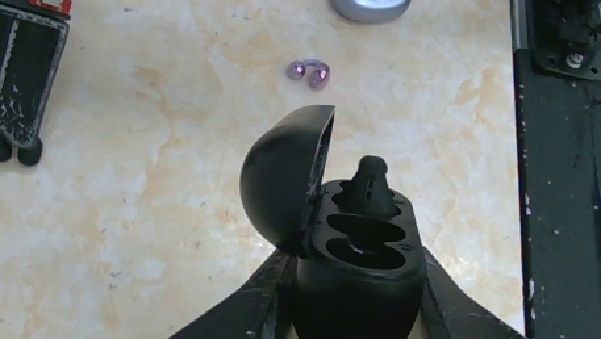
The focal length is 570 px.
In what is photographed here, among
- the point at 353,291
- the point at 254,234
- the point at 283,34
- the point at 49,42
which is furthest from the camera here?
the point at 283,34

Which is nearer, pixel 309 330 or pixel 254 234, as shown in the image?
pixel 309 330

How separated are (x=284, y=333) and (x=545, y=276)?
0.337 meters

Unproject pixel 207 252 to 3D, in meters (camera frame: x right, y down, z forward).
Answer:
(-0.056, 0.052, 0.355)

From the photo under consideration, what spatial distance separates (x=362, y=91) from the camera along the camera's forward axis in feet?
1.398

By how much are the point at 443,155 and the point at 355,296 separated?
1.102 ft

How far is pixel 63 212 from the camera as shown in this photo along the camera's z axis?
35.1 cm

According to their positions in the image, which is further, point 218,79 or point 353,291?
point 218,79

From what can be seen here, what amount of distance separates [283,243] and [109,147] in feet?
0.955

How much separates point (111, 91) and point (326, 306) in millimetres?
329

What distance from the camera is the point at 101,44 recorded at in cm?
40.5

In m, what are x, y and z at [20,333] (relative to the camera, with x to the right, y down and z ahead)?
(-0.151, 0.089, 0.319)

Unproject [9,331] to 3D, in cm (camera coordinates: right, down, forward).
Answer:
(-15.6, 8.8, 31.9)

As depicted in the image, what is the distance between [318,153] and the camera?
11.8 cm

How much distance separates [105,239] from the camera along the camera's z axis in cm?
34.8

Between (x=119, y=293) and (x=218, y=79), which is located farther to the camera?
(x=218, y=79)

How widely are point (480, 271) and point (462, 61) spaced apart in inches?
6.93

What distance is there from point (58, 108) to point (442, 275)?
32.8 centimetres

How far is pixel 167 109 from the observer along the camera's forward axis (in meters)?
0.392

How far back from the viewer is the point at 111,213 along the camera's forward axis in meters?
0.355

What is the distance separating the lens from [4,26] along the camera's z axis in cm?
30.5

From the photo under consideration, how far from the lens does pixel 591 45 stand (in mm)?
470

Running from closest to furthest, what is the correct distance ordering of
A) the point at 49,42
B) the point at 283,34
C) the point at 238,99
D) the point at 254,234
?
the point at 49,42, the point at 254,234, the point at 238,99, the point at 283,34
